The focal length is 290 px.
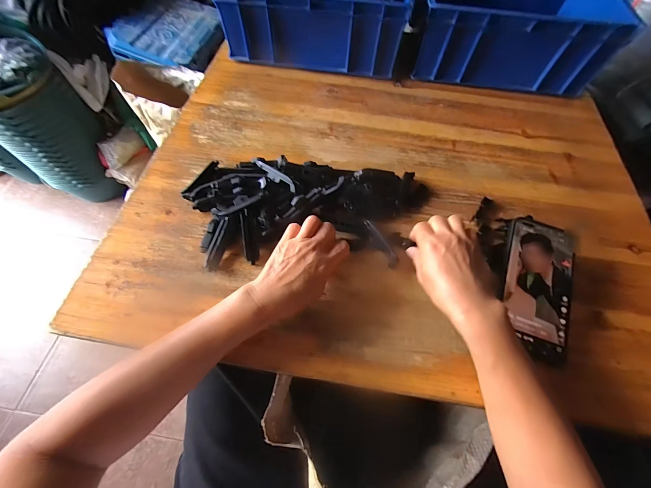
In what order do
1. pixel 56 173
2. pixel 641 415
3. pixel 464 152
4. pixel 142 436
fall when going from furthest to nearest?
pixel 56 173, pixel 464 152, pixel 641 415, pixel 142 436

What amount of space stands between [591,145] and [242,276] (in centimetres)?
62.2

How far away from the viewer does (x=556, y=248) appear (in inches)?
14.10

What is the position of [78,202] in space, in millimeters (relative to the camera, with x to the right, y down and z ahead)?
(-1135, -191, 1337)

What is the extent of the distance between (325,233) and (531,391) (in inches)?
9.43

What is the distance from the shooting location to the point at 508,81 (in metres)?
0.58

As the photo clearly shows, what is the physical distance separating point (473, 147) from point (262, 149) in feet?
1.15

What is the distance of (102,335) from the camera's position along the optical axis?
316mm

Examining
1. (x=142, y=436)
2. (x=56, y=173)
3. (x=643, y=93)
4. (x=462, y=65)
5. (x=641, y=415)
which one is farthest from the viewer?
(x=56, y=173)

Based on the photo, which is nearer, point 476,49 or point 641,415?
point 641,415

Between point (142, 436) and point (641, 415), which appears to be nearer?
point (142, 436)

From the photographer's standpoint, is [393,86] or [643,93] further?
[643,93]

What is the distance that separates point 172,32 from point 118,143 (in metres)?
0.48

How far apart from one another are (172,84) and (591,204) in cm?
96.2

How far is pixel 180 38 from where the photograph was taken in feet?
3.67

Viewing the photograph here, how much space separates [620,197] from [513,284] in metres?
0.28

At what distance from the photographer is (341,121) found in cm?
50.7

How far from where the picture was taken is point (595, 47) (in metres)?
0.50

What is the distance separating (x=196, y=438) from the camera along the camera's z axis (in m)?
0.38

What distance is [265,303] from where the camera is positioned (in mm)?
288

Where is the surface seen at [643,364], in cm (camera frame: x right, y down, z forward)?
(35.9, 13.6, 32.8)

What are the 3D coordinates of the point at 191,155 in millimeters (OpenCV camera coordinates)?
(-210, -139, 455)

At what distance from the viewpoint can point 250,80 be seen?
556mm
